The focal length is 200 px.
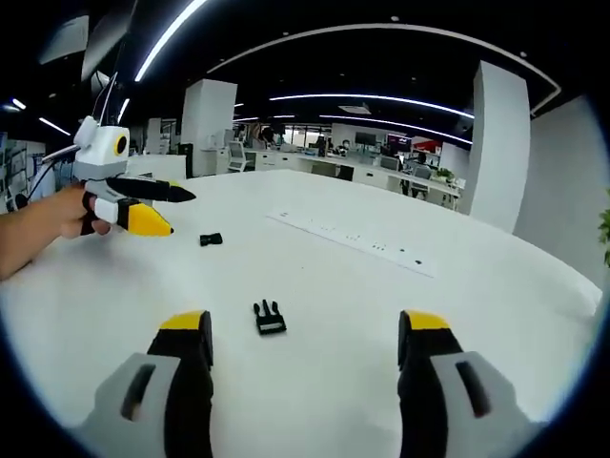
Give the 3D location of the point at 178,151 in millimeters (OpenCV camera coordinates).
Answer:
(-3045, -1839, 3918)

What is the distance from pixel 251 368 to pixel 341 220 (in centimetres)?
29.3

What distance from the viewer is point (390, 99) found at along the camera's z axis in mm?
3487

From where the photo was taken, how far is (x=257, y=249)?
230 millimetres

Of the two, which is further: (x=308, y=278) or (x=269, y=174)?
(x=269, y=174)

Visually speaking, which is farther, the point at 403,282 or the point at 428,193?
the point at 428,193

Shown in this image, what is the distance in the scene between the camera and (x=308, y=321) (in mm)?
139

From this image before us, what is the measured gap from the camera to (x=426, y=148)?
4.419 meters

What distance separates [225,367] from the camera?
9.2cm

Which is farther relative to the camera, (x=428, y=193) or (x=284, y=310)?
(x=428, y=193)

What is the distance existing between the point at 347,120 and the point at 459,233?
205.74 inches

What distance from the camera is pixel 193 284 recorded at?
156 mm

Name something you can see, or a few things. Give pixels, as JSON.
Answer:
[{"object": "table", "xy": [496, 315]}]

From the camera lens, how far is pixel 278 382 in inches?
3.52

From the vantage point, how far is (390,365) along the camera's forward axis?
0.330ft

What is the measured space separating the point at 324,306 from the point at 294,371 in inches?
2.58

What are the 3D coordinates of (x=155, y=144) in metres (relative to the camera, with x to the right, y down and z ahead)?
(-4.073, -2.263, 4.032)

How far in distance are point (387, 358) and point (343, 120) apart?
5.515 m
